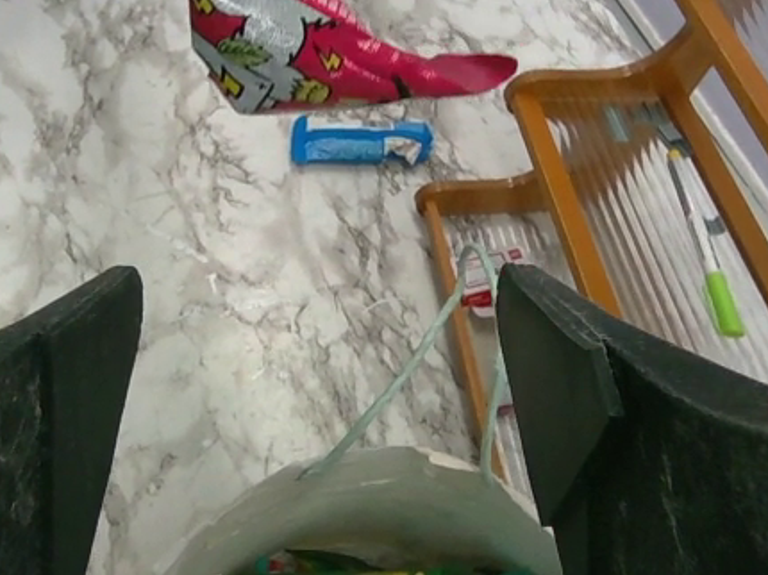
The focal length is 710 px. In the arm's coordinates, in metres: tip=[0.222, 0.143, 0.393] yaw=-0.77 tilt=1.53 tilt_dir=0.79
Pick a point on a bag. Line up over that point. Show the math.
Bag: at (438, 511)
Going straight down, the gripper lands at: (269, 514)
Gap right in the picture ≈ 0.081 m
Gap up in the picture ≈ 0.003 m
Picture right, in the arm's axes = (cos(yaw), sin(yaw)) = (cos(-0.77), sin(-0.77)) = (0.718, -0.696)
Picture up, in the arm's axes = (-sin(yaw), cos(yaw)) = (0.696, 0.718)
Move = gap right × picture right + gap up × picture up = 0.081 × (0.718, -0.696) + 0.003 × (0.696, 0.718) = (0.060, -0.054) m
New position = tip + move = (0.222, 0.143) + (0.060, -0.054) = (0.282, 0.089) m
Distance to move = √(0.060² + (-0.054)²) = 0.081 m
Lined up before moving (within 0.02 m)? 0.081 ≥ 0.02, so no
